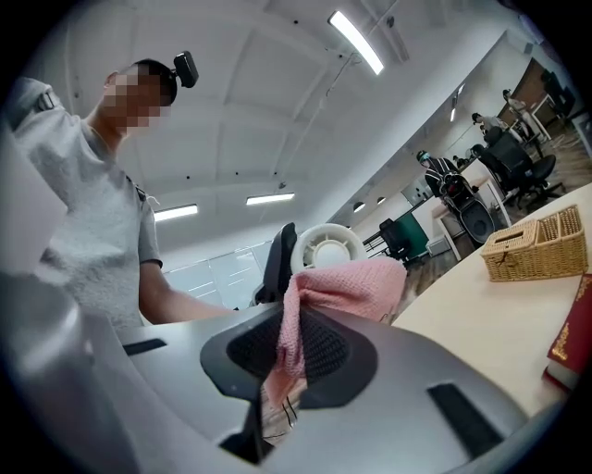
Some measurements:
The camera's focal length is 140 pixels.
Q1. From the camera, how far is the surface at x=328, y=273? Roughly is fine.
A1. 11 cm

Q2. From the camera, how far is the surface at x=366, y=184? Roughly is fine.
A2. 321 cm

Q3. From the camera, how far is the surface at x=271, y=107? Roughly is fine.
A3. 212 cm

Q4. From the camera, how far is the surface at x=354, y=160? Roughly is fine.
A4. 312 cm

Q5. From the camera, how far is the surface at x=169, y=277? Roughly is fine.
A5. 252 cm

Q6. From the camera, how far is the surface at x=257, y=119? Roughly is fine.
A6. 222 cm

